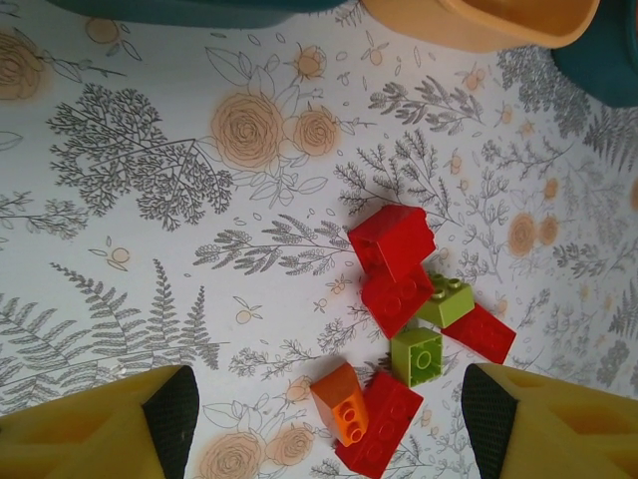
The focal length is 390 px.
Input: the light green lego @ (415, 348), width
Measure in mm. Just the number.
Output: 37
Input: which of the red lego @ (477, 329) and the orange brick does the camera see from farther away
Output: red lego
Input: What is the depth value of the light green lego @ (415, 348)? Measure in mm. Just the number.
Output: 274
